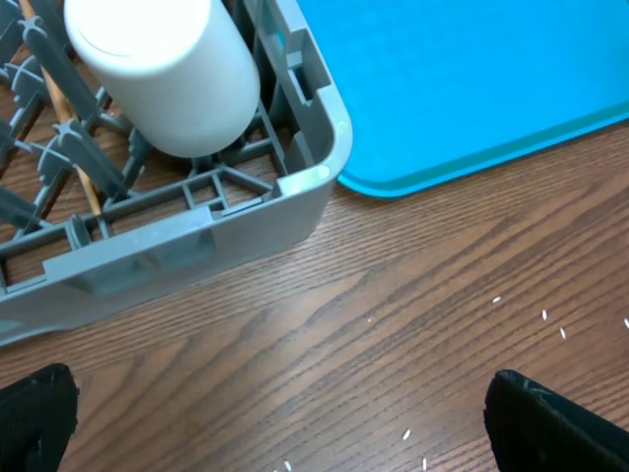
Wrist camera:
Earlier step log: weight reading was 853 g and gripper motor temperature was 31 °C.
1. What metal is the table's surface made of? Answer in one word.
Wood.
2. How far back from the lens is the spot at pixel column 501, row 123 (inches)? Tell me briefly.
Depth: 12.3 inches.
3. Which one is less deep in the scene, the spot at pixel column 363, row 66 or the chopsticks at column 59, row 101? Answer in a sentence.
The chopsticks at column 59, row 101 are closer to the camera.
4. I'd like to know which is nearer the camera: the spot at pixel column 513, row 106 or the spot at pixel column 165, row 118. Answer in a sentence.
The spot at pixel column 165, row 118 is closer.
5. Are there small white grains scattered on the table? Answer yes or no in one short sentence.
Yes, there are small white grains scattered on the table.
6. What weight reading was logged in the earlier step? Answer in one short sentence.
The logged weight reading was 853 g.
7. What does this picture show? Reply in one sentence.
A grey rack holding an upside-down white cup and a thin wooden stick sits beside a flat blue item on a brown wooden table with white grains scattered on it, with two black gripper tips at the bottom edge.
